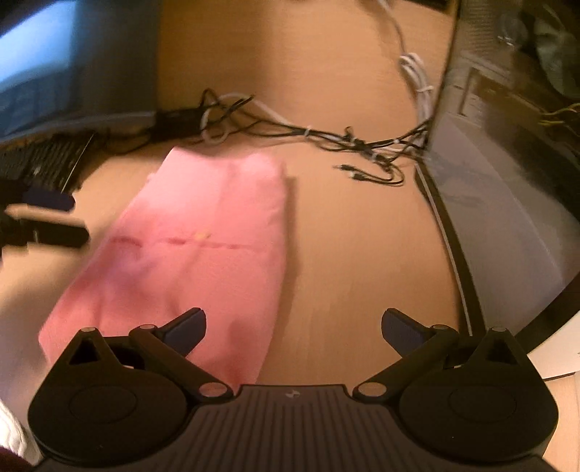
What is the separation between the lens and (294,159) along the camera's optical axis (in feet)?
1.326

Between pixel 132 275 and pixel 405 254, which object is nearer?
pixel 132 275

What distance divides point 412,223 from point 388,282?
0.111 metres

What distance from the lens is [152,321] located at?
0.592ft

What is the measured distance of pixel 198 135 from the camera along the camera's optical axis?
0.445 metres

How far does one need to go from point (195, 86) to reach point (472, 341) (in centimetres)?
54.2

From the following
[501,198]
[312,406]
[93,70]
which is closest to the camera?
[312,406]

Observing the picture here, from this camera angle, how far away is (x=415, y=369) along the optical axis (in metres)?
0.064

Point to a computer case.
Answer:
(508,163)

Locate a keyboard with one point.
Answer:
[44, 159]

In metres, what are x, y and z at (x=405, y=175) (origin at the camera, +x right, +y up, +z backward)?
(0.178, 0.112, -0.404)

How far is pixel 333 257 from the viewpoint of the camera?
0.275 meters

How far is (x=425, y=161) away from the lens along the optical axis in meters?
0.363

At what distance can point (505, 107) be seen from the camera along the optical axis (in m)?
0.225

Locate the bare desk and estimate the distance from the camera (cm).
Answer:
[362, 254], 28.0 cm

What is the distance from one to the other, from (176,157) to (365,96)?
31.9 centimetres

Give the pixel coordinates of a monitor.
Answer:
(55, 65)

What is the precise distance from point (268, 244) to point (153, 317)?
11.5 centimetres

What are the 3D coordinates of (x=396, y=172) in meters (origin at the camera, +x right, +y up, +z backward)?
(0.163, 0.117, -0.406)

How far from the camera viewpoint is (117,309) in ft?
0.604

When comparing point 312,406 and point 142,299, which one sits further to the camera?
point 142,299
